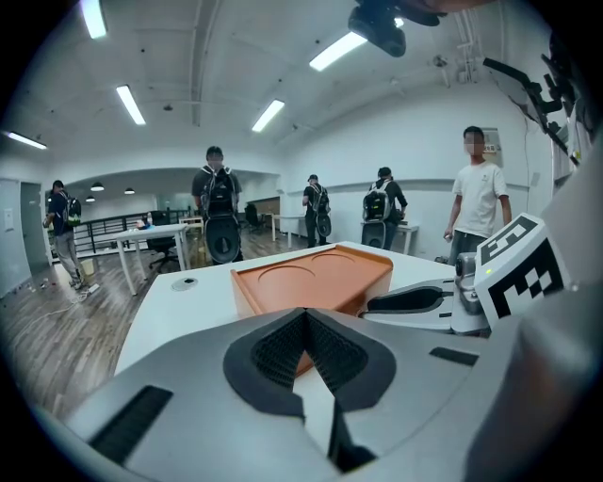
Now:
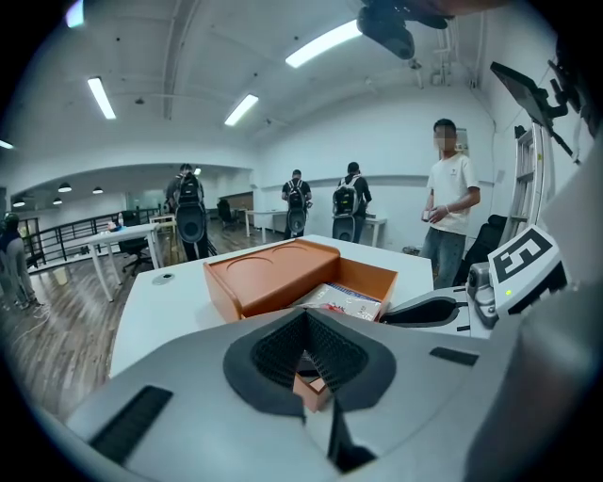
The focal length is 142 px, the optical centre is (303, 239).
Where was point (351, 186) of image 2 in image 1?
[383, 191]
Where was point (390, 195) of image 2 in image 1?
[425, 201]
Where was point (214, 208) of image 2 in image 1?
[241, 212]
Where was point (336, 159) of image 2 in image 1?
[366, 163]
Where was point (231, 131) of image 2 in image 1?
[258, 137]
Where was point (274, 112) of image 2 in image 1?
[300, 117]
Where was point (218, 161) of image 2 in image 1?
[245, 166]
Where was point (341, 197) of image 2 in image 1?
[372, 202]
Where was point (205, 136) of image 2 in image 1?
[234, 142]
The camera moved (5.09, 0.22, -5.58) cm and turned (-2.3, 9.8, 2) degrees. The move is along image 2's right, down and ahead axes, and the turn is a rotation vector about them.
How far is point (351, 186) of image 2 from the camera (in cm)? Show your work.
Match in image 1: (383, 191)
Lens distortion: too large to triangulate
Estimated depth ~ 175.0 cm
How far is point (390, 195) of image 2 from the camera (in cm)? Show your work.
Match in image 1: (425, 201)
Lens distortion: too large to triangulate
Estimated depth ~ 214.4 cm
